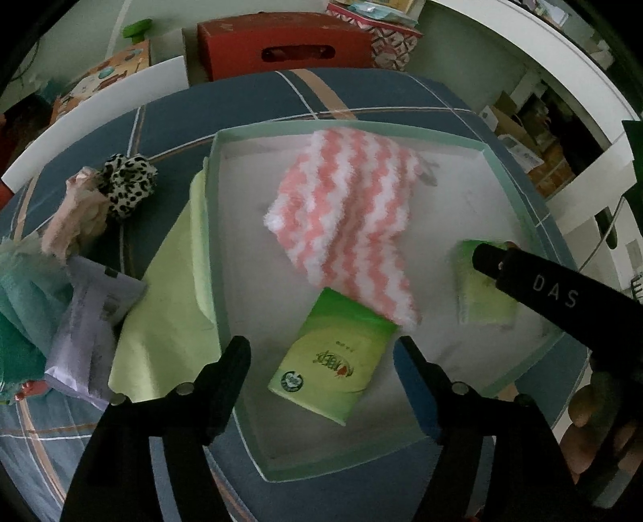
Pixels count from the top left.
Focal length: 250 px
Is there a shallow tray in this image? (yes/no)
Yes.
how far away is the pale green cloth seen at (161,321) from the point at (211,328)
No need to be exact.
Around 0.03 m.
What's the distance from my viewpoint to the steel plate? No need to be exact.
This photo doesn't show any steel plate.
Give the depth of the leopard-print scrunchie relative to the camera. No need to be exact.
Looks like 0.13 m.
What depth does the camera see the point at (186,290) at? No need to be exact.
That's 0.14 m.
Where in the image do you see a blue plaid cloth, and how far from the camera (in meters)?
(169,121), 0.20 m
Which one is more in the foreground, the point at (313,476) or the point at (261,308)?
That's the point at (313,476).
